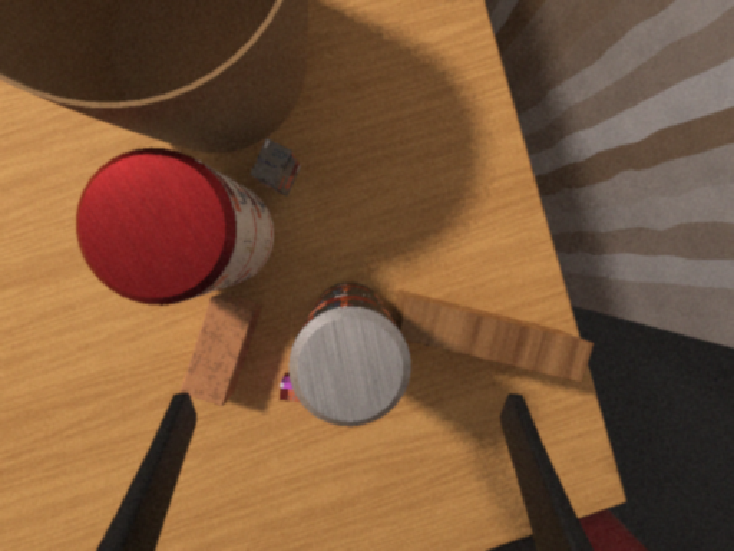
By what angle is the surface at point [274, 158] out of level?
0 degrees
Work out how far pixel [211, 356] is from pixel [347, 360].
14 centimetres
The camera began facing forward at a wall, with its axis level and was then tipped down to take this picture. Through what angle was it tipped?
85 degrees
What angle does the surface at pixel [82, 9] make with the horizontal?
84 degrees
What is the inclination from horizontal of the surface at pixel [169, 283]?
0 degrees
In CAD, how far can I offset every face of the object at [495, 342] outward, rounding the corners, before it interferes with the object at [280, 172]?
11 centimetres
